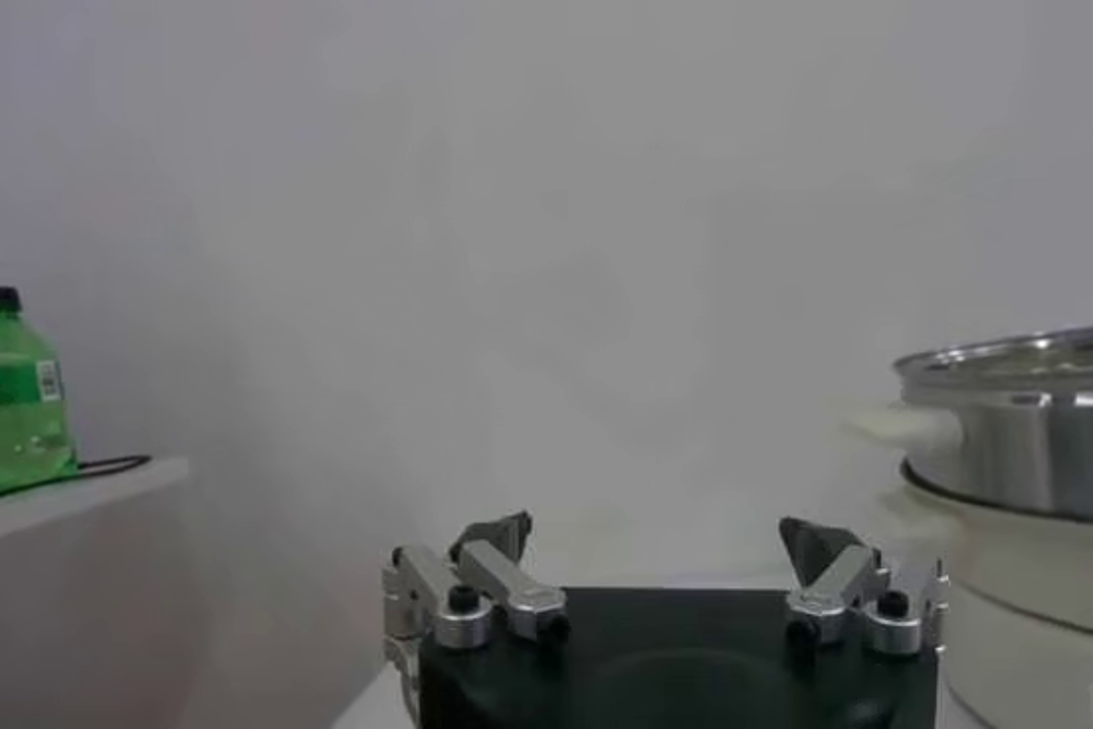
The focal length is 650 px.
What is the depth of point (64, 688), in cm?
77.3
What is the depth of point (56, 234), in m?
0.71
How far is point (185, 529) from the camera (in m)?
0.73
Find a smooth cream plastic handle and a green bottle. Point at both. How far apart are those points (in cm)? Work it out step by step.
Smooth cream plastic handle: at (915, 428), depth ≈ 39.0 cm
Green bottle: at (34, 444), depth ≈ 53.0 cm
Difference across the image ≈ 66.3 cm
Depth difference = 53.0 - 39.0 = 14.0 cm
Total distance = √(difference across the image² + depth difference²) = √(66.3² + 14.0²) = 67.8 cm
